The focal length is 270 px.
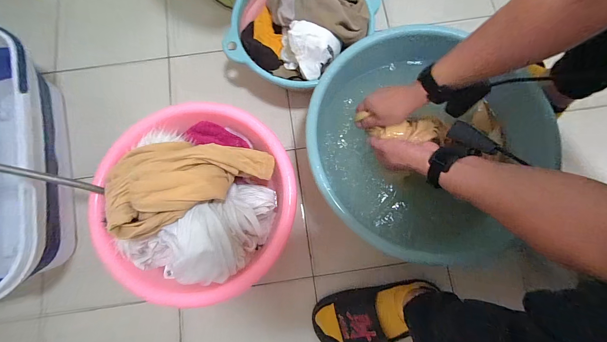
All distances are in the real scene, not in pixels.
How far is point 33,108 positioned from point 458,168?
979 mm

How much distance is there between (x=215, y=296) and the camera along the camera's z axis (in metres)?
0.47

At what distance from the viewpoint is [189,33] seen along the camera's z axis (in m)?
0.75

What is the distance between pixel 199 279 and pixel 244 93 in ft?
1.49

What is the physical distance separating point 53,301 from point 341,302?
624mm

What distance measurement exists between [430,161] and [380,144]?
9.7cm

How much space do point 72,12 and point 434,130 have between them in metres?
1.04

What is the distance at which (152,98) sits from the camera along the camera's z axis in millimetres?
809

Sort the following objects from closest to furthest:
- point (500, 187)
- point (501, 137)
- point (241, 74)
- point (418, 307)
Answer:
point (500, 187)
point (418, 307)
point (501, 137)
point (241, 74)

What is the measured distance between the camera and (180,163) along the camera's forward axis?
45.0 cm

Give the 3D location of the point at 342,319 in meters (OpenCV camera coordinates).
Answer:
(0.075, 0.290, 0.535)

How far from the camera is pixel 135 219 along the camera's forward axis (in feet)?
1.41

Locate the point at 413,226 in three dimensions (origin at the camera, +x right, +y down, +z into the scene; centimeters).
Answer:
(20.8, 10.5, 51.9)

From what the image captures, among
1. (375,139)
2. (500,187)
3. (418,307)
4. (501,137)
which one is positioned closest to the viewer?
(500,187)

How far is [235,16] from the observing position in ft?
1.94

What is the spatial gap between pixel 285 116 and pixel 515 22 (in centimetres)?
47.0

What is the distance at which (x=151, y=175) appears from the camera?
412 millimetres

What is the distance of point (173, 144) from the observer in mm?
519

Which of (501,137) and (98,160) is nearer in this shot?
(501,137)

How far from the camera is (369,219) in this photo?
0.54 meters

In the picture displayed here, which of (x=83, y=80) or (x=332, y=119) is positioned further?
(x=83, y=80)

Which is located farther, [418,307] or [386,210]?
[386,210]

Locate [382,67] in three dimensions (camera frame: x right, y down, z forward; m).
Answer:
(0.177, -0.232, 0.617)
